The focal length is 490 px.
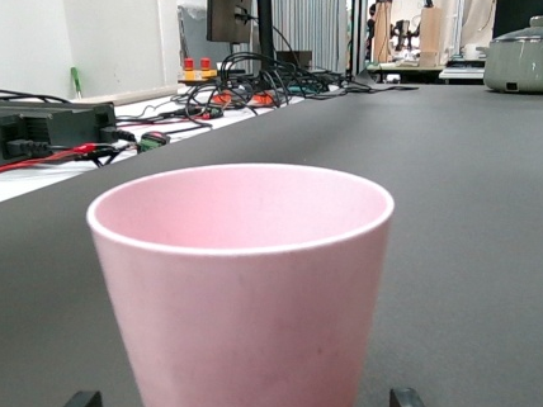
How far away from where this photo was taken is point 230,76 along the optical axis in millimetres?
1448

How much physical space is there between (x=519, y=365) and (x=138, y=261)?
0.161 metres

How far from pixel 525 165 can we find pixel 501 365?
39.4cm

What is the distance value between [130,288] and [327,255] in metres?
0.042

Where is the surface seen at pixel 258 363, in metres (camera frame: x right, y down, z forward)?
(-0.003, 0.034, 0.103)

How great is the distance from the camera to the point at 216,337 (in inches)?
3.93

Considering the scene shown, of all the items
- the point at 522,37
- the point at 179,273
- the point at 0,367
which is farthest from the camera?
the point at 522,37

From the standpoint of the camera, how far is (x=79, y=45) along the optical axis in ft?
9.204

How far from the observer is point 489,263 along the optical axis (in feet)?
0.922

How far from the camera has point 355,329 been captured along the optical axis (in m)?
0.114

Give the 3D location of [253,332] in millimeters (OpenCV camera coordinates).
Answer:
(-4, 26, 99)

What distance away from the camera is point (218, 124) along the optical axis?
0.903 meters

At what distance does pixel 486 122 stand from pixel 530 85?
58.8cm

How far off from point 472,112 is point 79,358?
936mm

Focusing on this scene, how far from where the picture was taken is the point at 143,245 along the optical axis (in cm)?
9.7

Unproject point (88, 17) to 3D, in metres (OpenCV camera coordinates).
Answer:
(-0.989, -1.003, 2.732)

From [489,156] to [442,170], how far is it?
0.103 metres

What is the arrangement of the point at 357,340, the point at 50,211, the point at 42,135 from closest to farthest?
the point at 357,340 < the point at 50,211 < the point at 42,135

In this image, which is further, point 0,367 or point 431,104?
point 431,104

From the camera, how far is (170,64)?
8.662ft

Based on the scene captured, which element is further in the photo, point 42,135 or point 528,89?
point 528,89

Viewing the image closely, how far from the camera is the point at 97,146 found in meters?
0.581

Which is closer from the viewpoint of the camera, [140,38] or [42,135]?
[42,135]
